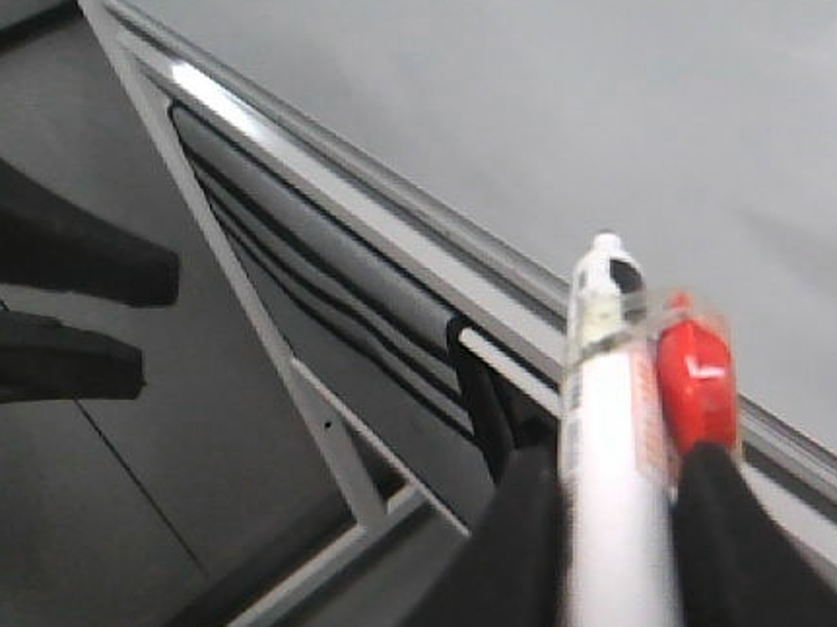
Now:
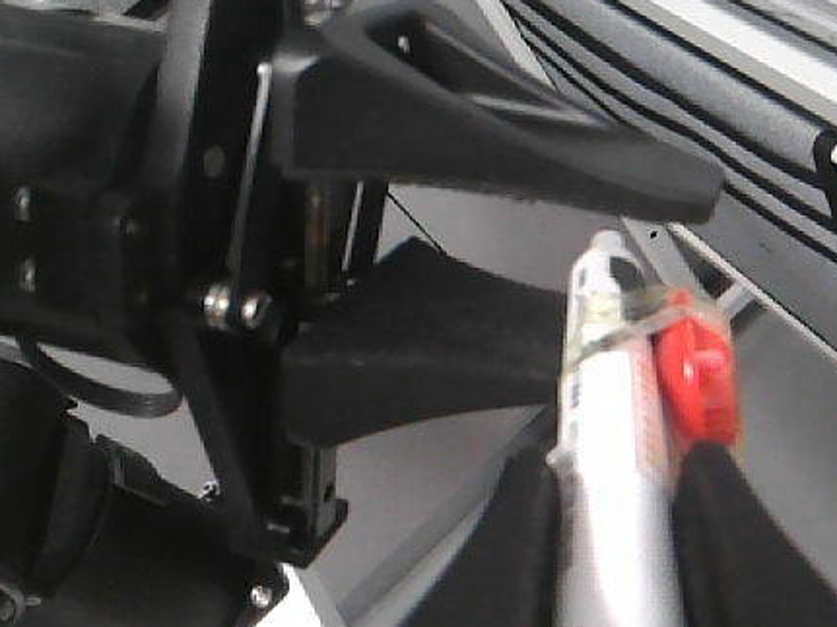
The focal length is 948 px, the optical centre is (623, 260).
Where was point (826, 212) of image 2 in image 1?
[457, 389]
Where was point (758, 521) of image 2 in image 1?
on the gripper
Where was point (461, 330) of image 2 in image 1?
moved
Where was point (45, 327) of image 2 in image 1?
moved
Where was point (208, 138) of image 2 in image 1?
moved
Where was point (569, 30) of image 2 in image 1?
[256, 210]
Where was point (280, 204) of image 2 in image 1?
moved
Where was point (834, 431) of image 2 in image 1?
out of view
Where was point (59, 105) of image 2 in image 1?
moved
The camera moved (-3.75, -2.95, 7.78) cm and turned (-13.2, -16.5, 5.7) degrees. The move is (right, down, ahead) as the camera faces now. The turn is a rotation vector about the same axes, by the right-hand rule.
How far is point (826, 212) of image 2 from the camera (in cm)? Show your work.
Match in image 1: (457, 389)
Lens distortion: small
Without the rotation = (457, 389) rotated by (13.2, 16.5, -5.7) degrees = (736, 170)
Shift in x = 736 − 826 = -90 px
Pixels from centre = 736 − 623 = 113 px
Depth = (focal length × move right − pixels from centre × move ahead) ÷ shift = (948 × (-3.75) − 113 × 7.78) ÷ (-90) = (-3555 − 879.14) ÷ (-90) = -4434.14 ÷ (-90) = 49.3 cm
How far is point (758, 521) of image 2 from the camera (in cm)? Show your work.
Match in image 1: it moves with the camera, so can't triangulate
Estimated depth ≈ 9.2 cm
